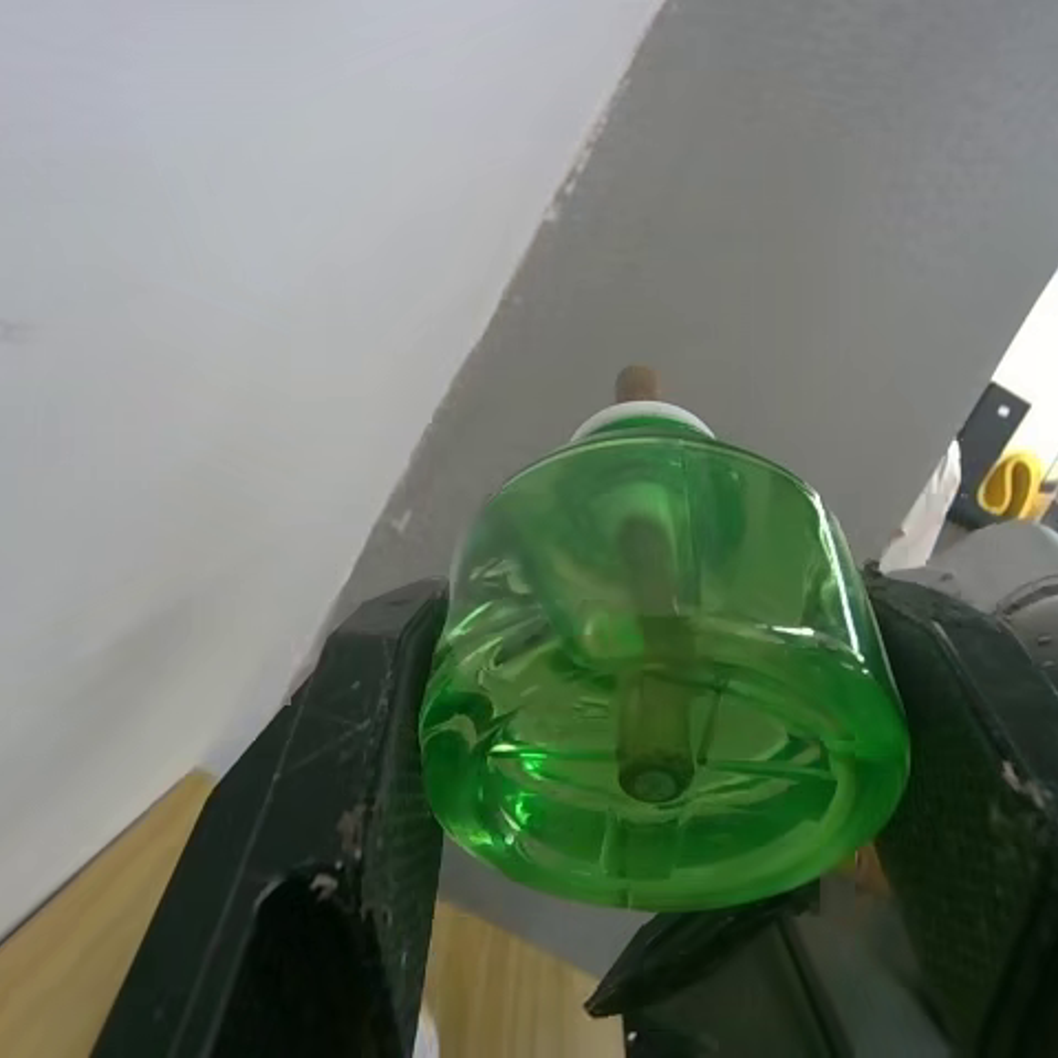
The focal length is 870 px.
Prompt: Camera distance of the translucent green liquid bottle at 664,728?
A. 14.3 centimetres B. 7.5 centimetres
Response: B

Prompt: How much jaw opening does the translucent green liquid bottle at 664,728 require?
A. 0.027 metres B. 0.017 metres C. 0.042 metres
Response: C

